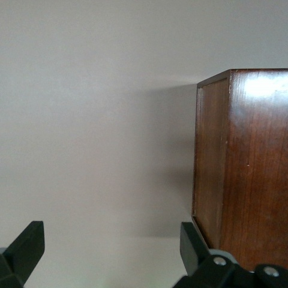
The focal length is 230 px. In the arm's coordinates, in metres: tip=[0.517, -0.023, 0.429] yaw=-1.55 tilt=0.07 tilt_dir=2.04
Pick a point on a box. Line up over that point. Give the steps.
Box: at (268, 168)
Going straight down, the gripper lands at: (132, 150)
Offset right in the image ≈ 0.227 m
Offset up in the image ≈ -0.005 m
Image right, in the arm's axes = (cos(yaw), sin(yaw)) = (cos(-1.55), sin(-1.55)) = (0.021, -1.000)
Image up, in the arm's axes = (-sin(yaw), cos(yaw)) = (1.000, 0.021)
Move = offset right * image right + offset up * image up = 0.227 * (0.021, -1.000) + (-0.005) * (1.000, 0.021) = (0.000, -0.227) m
Goal = tip + move = (0.517, -0.023) + (0.000, -0.227) = (0.517, -0.250) m
Distance to move = sqrt(0.000^2 + (-0.227)^2) = 0.227 m
Lined up to begin with (within 0.02 m)? 0.227 >= 0.02, so no
